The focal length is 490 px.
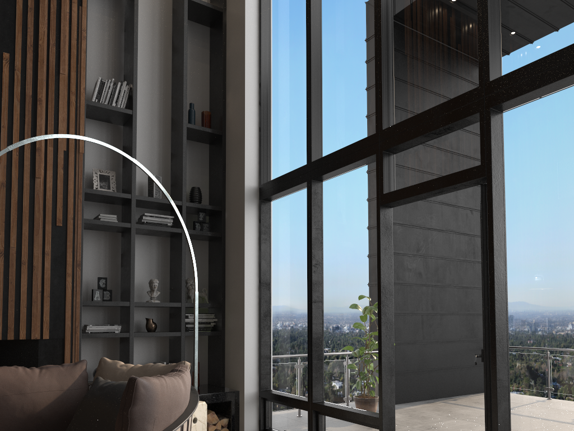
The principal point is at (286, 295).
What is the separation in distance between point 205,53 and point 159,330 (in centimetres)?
315

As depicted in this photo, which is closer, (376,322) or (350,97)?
(376,322)

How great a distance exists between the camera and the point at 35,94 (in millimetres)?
4113

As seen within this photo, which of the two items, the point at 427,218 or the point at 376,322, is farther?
the point at 427,218

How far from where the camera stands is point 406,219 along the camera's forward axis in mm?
7007

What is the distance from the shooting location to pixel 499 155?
283 cm

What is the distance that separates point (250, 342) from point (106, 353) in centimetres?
141

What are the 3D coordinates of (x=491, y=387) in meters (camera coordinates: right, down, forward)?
(1.19, 0.53, 2.85)

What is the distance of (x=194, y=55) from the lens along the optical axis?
5.47 m

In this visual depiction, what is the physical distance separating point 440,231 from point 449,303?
3.62ft

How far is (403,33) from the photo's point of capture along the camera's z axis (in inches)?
138

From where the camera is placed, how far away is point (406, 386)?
22.5ft

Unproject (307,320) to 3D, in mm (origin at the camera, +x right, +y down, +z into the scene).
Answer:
(176, 212, 4221)

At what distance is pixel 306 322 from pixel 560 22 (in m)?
2.78

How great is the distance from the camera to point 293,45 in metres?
4.71

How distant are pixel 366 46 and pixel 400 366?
14.0 ft

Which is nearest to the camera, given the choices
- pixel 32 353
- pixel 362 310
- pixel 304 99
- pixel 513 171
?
pixel 513 171

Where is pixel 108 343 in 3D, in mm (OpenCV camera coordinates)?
(-1754, 474, 4821)

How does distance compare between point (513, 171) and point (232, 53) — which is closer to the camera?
point (513, 171)

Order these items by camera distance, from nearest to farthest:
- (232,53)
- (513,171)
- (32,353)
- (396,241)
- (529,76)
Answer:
(529,76) < (513,171) < (32,353) < (232,53) < (396,241)

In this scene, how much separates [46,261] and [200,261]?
1.69 metres

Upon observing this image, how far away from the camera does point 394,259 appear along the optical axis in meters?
6.83

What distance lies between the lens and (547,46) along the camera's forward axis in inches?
104
